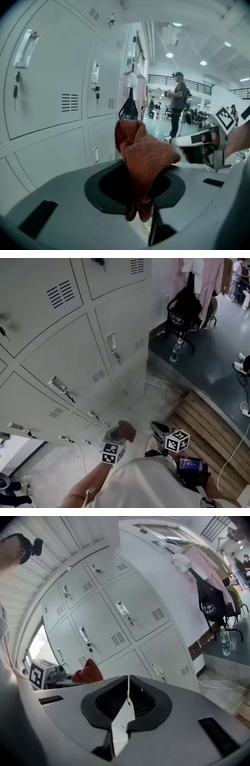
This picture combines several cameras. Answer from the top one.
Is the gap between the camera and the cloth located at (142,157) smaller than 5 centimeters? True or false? false
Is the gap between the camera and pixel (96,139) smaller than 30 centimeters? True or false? false
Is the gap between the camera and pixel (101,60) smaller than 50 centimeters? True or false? true
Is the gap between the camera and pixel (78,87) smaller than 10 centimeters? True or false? false
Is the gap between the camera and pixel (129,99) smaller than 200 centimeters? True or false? true
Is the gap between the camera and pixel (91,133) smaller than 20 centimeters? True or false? false
